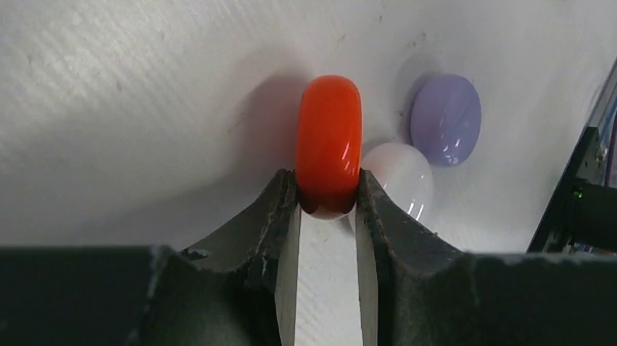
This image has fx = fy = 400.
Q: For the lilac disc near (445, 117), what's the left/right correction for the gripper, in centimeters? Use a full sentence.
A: Laterally, the lilac disc near (445, 117) lies away from the gripper tips by 5.6 centimeters right.
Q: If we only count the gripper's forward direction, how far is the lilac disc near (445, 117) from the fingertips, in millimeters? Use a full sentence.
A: Moving straight along its axis, the tool tip reaches the level of the lilac disc near (445, 117) after 48 millimeters.
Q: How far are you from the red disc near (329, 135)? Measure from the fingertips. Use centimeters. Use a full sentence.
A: From the end effector fingertips to the red disc near (329, 135) it is 3.4 centimeters.
